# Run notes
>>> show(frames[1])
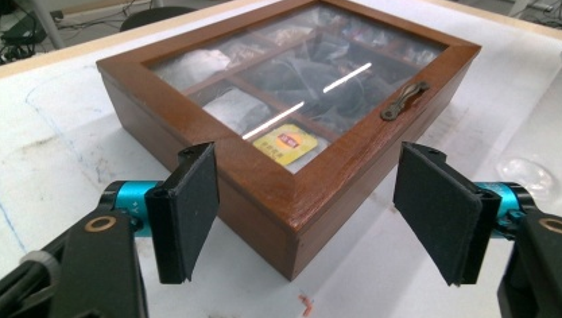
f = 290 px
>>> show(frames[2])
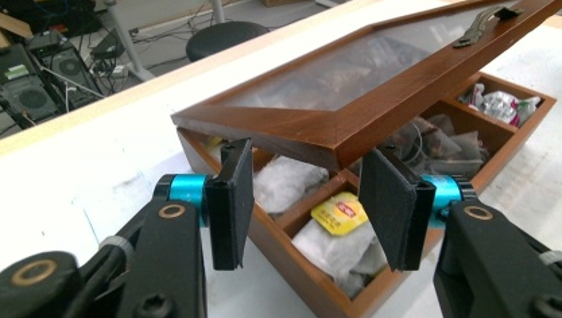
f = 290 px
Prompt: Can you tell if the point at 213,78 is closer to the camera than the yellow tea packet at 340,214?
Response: No

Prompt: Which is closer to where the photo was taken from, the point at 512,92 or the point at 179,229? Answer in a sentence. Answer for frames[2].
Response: The point at 179,229 is closer.

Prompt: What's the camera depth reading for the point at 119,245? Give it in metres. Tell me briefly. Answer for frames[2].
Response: 0.067 m from the camera.

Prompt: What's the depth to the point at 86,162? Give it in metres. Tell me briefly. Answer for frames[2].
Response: About 0.295 m from the camera.

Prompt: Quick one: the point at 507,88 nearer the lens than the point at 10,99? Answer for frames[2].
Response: Yes

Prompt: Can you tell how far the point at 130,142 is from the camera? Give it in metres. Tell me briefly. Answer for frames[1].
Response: 0.241 m from the camera.

